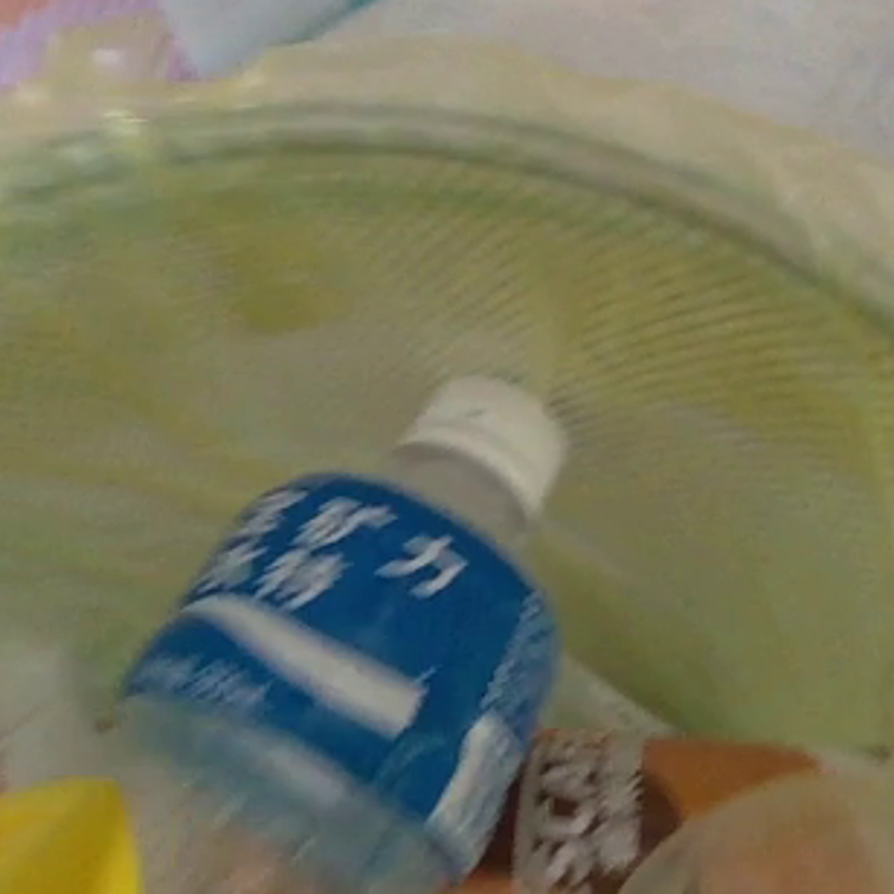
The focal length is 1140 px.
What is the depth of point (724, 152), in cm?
16.0
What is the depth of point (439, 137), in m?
0.172
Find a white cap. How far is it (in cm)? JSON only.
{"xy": [480, 419], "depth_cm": 22.2}
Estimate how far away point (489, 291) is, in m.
0.201
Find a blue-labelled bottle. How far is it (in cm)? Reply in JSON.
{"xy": [332, 706], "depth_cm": 16.6}
